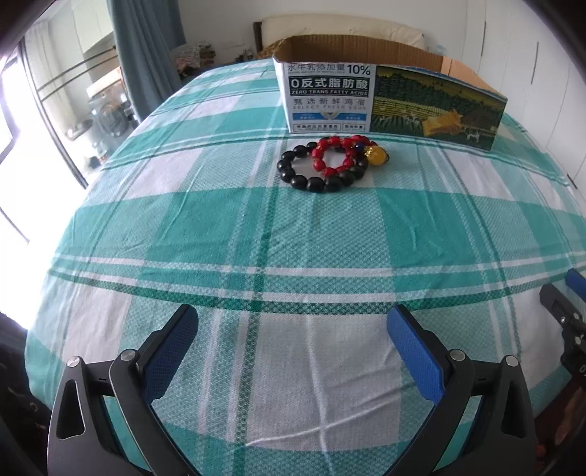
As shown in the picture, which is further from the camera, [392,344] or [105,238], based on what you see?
[105,238]

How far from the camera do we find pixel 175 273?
0.447ft

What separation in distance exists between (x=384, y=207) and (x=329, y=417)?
0.458ft

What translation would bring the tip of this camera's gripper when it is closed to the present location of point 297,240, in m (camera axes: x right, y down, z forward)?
(0.005, -0.036, 0.012)

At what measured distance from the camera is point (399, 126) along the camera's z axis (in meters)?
0.20

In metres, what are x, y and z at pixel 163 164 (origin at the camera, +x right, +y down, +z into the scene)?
(-0.145, -0.090, 0.218)

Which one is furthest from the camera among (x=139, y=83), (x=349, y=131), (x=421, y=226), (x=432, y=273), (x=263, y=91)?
(x=139, y=83)

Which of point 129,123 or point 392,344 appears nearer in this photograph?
point 392,344

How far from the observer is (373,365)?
0.10 meters

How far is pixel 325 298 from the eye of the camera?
12.1cm

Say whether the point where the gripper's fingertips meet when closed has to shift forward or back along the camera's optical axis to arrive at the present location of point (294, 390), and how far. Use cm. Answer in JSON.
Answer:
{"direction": "back", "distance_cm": 3.7}

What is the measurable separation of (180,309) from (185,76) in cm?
233.0

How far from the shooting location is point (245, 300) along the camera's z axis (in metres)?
0.12

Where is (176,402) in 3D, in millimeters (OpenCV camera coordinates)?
(-63, 88, 89)

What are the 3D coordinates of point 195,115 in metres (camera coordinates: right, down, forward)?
(-0.152, -0.203, 0.295)

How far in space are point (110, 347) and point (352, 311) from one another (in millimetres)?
161

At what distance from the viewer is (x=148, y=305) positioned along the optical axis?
124mm

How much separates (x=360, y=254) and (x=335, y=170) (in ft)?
0.24

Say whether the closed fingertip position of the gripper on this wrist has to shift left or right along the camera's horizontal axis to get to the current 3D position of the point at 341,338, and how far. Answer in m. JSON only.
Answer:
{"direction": "right", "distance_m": 0.027}

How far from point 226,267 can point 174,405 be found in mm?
92

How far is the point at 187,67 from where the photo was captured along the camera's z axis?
148.7cm

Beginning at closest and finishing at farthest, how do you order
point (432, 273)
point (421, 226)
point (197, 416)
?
point (197, 416) → point (432, 273) → point (421, 226)

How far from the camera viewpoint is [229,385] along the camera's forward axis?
96 mm

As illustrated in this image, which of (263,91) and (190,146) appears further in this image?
(263,91)

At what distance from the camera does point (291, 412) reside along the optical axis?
3.42 inches

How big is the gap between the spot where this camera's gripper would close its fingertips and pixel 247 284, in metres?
0.03

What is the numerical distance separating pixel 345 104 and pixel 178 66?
7.037 feet
